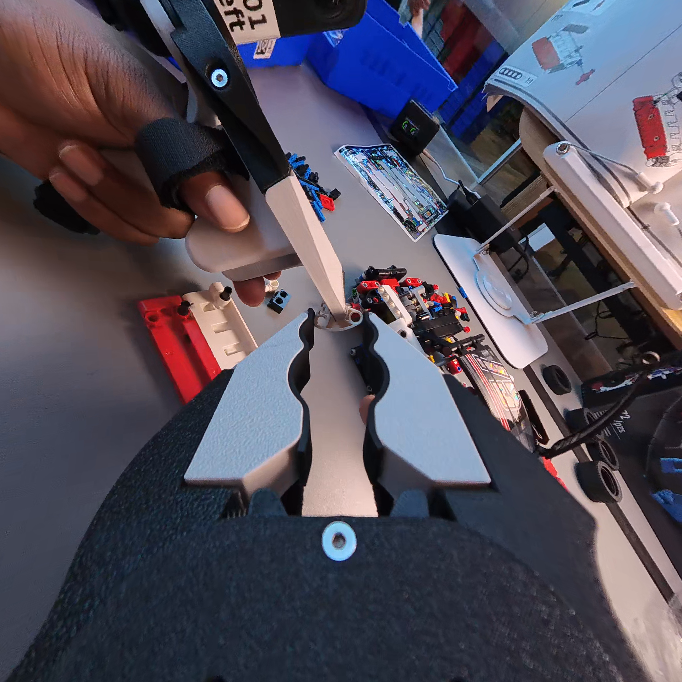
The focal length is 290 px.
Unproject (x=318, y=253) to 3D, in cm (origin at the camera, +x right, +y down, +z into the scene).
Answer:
(-1.0, -3.8, 12.6)

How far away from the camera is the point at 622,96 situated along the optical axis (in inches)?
10.74

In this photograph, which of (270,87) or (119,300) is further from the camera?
(270,87)

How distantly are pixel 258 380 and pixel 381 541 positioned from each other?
57mm

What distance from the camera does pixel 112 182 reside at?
5.15 inches

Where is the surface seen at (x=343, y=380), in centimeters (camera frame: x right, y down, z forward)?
(0.2, 3.0, 22.1)

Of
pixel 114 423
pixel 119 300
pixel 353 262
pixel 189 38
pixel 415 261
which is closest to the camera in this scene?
pixel 189 38

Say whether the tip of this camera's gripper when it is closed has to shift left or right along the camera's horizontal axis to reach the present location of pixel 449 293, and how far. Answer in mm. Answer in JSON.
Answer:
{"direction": "right", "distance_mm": 143}

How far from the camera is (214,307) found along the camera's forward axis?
0.607 feet

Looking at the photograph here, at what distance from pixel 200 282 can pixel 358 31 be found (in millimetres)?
482

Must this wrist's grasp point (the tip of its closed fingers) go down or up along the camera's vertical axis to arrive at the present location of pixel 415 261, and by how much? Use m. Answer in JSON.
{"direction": "up", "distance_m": 0.088}

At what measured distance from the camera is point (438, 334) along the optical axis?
0.735 ft

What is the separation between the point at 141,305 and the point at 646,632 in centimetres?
50.9

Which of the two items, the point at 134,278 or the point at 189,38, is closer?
the point at 189,38

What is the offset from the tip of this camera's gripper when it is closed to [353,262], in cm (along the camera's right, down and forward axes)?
(1.3, -6.7, 14.4)

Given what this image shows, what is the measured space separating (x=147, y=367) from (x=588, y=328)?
4108 mm

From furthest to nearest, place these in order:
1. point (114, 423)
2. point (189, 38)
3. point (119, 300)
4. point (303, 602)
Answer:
1. point (119, 300)
2. point (114, 423)
3. point (189, 38)
4. point (303, 602)

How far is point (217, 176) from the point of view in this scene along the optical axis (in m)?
0.115

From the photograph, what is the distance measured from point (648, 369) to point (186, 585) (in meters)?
0.295

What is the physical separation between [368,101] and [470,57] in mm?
4817

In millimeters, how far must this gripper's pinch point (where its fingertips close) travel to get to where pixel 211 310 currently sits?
90

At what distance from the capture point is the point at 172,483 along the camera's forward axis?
6.2 cm

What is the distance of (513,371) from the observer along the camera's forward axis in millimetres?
371

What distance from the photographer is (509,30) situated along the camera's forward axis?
3.292m

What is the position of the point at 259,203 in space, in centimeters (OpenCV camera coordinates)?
(-3.6, -6.1, 12.6)

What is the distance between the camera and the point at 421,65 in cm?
50.2

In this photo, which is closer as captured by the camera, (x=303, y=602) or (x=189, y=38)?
(x=303, y=602)
